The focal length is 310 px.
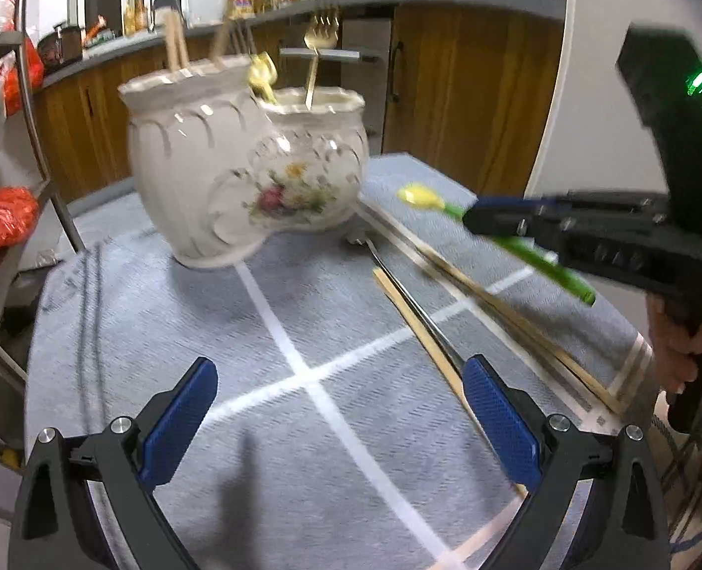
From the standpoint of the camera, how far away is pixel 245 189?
167 mm

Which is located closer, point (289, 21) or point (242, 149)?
point (242, 149)

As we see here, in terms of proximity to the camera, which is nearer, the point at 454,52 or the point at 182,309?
the point at 182,309

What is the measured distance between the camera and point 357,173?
21.0cm

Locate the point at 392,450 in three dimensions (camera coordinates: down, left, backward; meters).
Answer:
(0.076, -0.020, -0.126)

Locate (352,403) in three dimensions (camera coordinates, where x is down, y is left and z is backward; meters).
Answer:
(0.058, -0.001, -0.142)

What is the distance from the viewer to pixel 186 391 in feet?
0.27

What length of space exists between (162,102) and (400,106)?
613mm

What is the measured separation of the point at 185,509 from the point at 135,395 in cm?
6.9

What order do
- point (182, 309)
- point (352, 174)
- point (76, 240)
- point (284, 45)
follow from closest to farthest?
1. point (182, 309)
2. point (352, 174)
3. point (76, 240)
4. point (284, 45)

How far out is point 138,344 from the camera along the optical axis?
151mm

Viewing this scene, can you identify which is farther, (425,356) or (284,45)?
(284,45)

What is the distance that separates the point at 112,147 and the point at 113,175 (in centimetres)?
15.4

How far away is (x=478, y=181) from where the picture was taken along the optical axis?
52.3 cm

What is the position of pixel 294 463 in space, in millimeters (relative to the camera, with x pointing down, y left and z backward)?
(80, 24, -118)

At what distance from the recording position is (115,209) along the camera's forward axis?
1159mm

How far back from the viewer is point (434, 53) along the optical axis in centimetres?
45.4

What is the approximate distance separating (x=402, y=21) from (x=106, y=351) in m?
0.73

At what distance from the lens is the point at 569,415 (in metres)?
0.13

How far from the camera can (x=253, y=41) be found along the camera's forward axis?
1.07 metres

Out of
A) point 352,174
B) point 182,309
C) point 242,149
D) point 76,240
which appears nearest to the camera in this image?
point 242,149

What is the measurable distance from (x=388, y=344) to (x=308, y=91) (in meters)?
0.20

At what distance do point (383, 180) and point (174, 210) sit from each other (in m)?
0.21
